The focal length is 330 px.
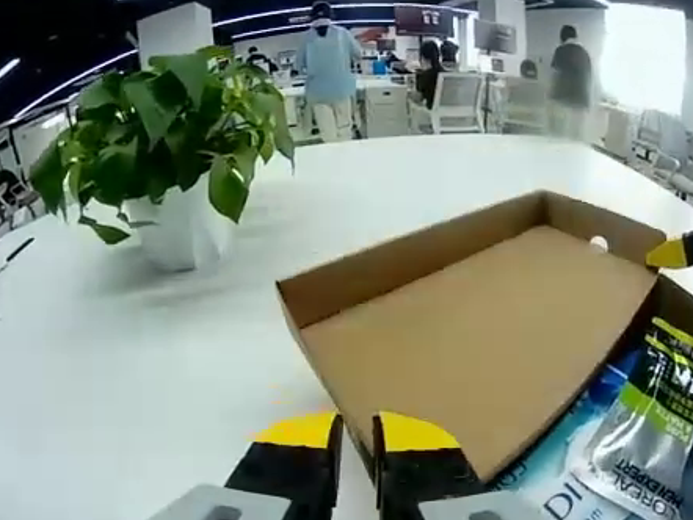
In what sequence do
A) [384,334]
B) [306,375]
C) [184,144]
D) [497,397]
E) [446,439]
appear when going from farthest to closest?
1. [184,144]
2. [306,375]
3. [384,334]
4. [497,397]
5. [446,439]

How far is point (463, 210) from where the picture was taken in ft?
1.68

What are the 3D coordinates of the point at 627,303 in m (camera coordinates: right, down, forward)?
(0.218, 0.034, 0.186)

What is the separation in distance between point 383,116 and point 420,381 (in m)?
2.93

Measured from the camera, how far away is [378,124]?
9.192 feet

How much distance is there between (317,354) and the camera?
8.22 inches

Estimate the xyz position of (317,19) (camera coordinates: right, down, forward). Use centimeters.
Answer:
(-23.8, -182.8, 202.3)

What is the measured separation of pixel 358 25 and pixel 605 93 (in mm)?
4365

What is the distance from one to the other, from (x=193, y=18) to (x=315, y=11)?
3261mm

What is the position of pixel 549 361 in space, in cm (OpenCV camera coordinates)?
(12.4, 6.2, 16.8)

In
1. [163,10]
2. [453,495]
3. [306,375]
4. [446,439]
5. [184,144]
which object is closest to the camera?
[453,495]

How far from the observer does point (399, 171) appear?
0.68 meters

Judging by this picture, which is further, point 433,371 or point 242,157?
point 242,157

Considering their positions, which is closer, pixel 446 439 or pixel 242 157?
pixel 446 439

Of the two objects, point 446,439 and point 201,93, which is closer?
point 446,439

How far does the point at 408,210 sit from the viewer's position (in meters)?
0.52

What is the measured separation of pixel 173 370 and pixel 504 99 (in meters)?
3.35

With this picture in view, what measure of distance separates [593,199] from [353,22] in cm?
613.1

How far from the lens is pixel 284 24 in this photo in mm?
4860

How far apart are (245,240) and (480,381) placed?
1.333ft

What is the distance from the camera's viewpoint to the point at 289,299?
224 mm

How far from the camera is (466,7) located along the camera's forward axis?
4.33 metres

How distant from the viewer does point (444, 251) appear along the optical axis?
265 millimetres
